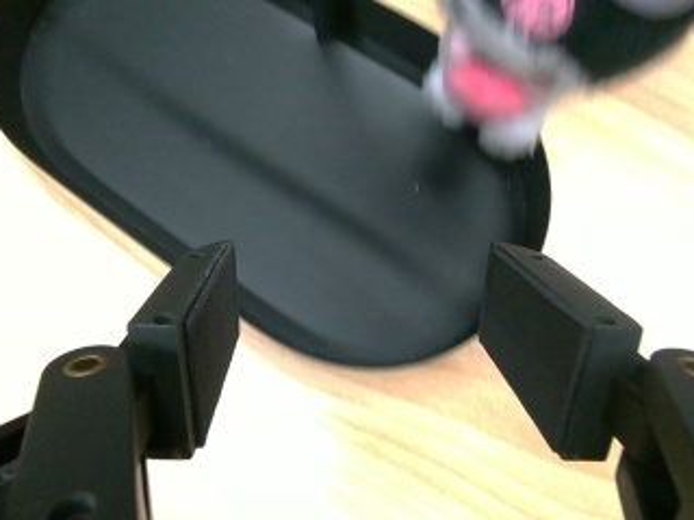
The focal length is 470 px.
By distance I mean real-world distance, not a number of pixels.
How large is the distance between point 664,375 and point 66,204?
0.26 m

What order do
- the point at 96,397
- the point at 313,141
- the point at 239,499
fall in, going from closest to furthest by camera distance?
the point at 96,397 → the point at 239,499 → the point at 313,141

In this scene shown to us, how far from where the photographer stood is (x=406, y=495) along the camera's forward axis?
21.2cm

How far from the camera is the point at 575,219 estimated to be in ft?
0.75

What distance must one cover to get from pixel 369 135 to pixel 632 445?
19.2 cm

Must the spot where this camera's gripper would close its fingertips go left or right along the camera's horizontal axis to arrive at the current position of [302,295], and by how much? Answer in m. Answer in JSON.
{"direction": "left", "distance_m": 0.024}

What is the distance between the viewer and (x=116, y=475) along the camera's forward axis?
48 mm

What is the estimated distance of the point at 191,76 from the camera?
0.25 m

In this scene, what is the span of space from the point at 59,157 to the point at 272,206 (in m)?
0.12

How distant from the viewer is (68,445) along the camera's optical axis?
0.05m

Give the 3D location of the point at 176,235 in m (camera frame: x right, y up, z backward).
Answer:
(-0.086, 0.013, -0.234)

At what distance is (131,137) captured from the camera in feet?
0.80

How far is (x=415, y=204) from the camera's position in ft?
0.76

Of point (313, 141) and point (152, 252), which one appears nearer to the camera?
point (152, 252)

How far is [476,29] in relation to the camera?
0.461 ft

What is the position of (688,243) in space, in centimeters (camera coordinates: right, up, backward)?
(15.8, 0.8, -22.6)

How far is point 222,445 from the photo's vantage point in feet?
0.71

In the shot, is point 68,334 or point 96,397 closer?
point 96,397

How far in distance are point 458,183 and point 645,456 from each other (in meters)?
0.17

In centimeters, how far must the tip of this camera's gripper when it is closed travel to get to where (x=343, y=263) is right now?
11.6

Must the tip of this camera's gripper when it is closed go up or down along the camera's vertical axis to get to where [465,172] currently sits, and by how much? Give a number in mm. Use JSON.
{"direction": "up", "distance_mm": 49}

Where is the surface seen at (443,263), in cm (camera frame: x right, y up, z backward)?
(4.5, -0.1, -22.5)

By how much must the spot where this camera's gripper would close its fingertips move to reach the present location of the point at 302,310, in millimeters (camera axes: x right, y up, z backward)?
(-24, -18, -113)

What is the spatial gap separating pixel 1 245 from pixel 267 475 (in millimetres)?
183

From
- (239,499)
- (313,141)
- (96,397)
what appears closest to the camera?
(96,397)

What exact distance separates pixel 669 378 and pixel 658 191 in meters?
0.20

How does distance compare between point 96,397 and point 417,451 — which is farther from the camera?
point 417,451
